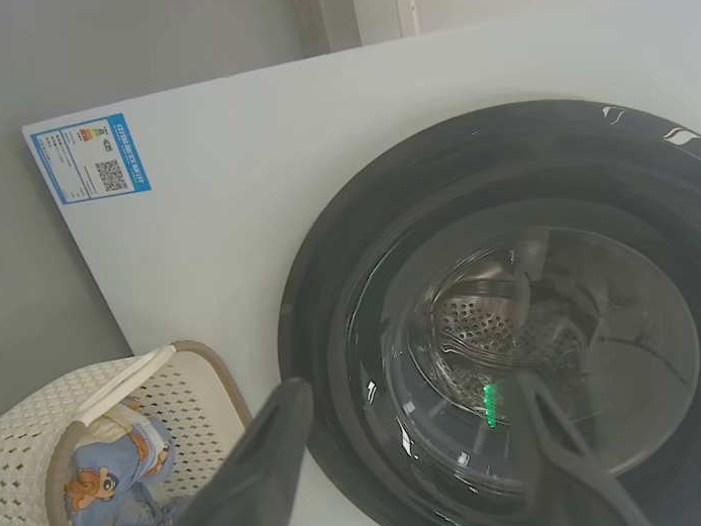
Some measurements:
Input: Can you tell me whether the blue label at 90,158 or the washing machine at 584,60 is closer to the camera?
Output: The washing machine.
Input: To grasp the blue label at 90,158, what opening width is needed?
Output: Approx. 6.7 cm.
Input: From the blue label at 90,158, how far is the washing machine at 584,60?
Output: Approx. 42.6 cm.
